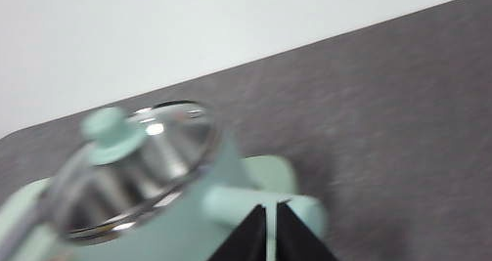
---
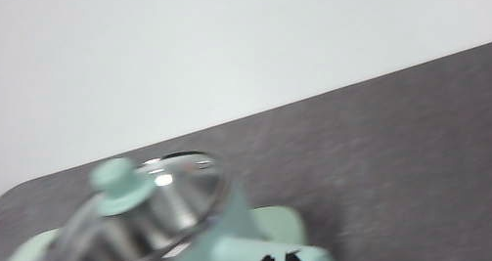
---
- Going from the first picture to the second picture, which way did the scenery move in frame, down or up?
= down
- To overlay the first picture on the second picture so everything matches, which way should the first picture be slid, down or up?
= down
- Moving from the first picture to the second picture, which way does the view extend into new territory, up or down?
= up
